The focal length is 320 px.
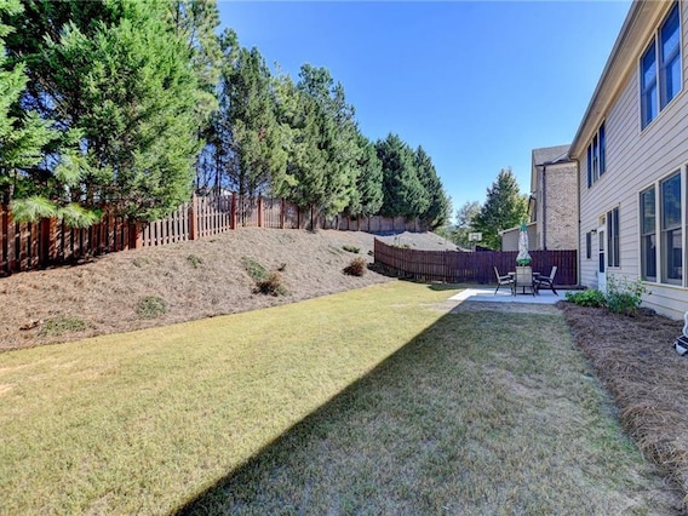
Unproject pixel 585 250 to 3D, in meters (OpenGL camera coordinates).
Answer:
(8.51, 0.29, -11.58)

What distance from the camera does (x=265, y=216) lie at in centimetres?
1662

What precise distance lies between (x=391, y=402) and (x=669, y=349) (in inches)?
141

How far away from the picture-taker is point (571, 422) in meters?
2.62

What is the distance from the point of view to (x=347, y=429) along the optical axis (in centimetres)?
259

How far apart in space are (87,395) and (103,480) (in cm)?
169

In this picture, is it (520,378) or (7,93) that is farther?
(7,93)

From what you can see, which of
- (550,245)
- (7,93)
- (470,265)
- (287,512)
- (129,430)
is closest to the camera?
(287,512)

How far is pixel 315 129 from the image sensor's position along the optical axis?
20.9 m

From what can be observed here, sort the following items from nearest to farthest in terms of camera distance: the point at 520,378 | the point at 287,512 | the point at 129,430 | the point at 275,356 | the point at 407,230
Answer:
the point at 287,512
the point at 129,430
the point at 520,378
the point at 275,356
the point at 407,230

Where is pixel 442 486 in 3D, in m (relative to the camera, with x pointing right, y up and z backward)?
(0.59, -1.37, -1.95)

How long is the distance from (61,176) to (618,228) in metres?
12.9

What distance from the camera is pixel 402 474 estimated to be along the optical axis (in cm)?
207

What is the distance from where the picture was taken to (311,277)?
12.0 metres

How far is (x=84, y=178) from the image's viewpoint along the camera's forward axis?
7774 millimetres

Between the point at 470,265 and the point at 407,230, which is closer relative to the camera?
the point at 470,265

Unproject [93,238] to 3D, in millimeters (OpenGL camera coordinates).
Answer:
(-6634, 535, -8489)

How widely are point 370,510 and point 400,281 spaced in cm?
1288

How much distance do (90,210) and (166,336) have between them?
15.2 ft

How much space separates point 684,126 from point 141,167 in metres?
10.8

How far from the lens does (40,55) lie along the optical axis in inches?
286

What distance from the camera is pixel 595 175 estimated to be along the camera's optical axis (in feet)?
32.9

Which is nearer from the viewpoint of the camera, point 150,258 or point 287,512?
point 287,512
